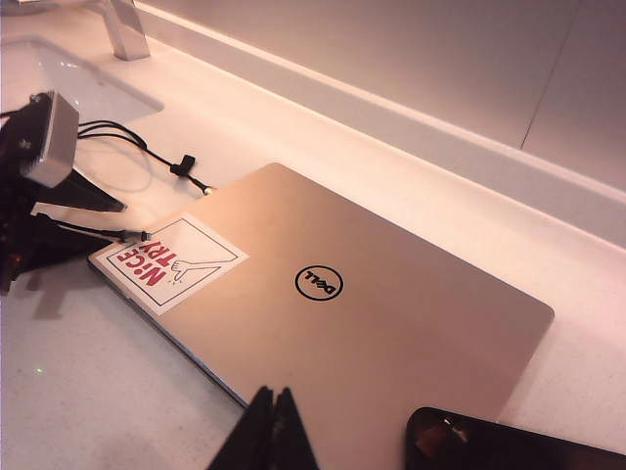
Q: How far off is the phone at (489, 446) from whoever took this picture?
A: 10.7 in or so.
Q: how far away is point (385, 129) from the camera in this shot
A: 23.4 in or so.
Q: Where along the depth axis is point (140, 158), counting from the camera?
A: I'd estimate 21.1 in.
Q: What distance is point (414, 169) from the camera at?
A: Close to 22.1 in.
